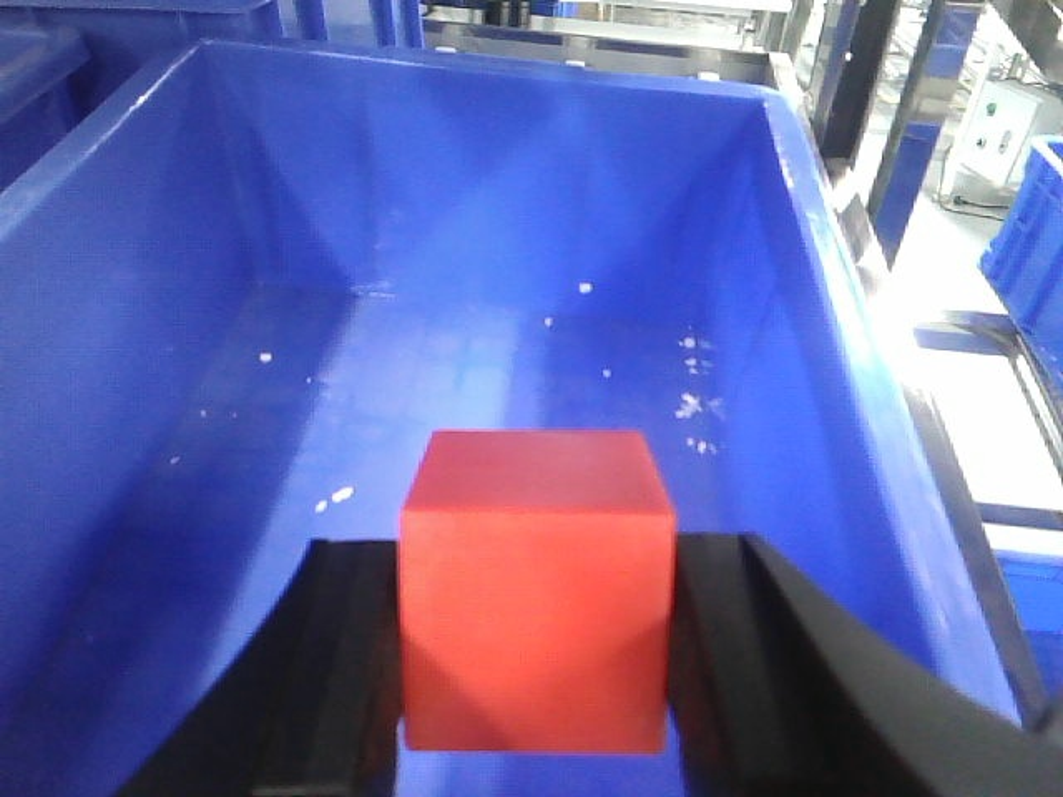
- width (the red block located at (537, 540)) (centimetres): 3.4
- viewer distance to the red block located at (537, 540) (centimetres): 10.1
- camera-to-blue block located at (271, 274) distance (centimetres): 56.8
